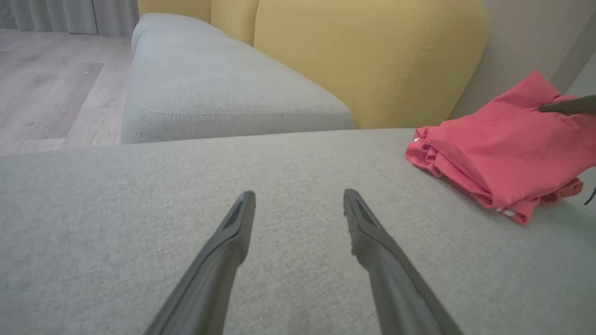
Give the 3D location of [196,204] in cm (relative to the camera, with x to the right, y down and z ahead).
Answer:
(-7.9, 2.1, 17.6)

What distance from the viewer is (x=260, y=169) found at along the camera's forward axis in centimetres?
23.2

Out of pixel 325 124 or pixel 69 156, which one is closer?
pixel 69 156

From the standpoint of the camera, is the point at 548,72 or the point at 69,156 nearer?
the point at 69,156

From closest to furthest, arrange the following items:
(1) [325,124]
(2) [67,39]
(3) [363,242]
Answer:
1. (3) [363,242]
2. (1) [325,124]
3. (2) [67,39]

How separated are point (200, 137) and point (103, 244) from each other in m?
0.340

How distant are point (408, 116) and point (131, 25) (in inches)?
138.04

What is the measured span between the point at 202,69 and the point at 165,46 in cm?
32.8

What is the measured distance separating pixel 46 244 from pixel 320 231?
17.4cm

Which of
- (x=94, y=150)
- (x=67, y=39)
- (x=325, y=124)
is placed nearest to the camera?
(x=94, y=150)

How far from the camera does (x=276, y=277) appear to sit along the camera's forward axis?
138mm

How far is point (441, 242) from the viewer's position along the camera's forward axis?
0.190 m

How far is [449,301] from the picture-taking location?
0.481ft

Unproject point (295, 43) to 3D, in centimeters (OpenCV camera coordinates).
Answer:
(-0.8, -57.5, 97.2)

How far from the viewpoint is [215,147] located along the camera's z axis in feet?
0.886

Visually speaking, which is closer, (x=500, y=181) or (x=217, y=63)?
(x=500, y=181)

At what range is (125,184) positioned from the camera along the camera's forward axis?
0.602 feet

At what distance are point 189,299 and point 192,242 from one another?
100mm

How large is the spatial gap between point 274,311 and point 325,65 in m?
0.847

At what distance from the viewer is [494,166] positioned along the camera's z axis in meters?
0.258

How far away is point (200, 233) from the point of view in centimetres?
15.4

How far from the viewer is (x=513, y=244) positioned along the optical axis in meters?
0.211

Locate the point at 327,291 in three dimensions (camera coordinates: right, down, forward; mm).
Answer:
(18, 69, 137)
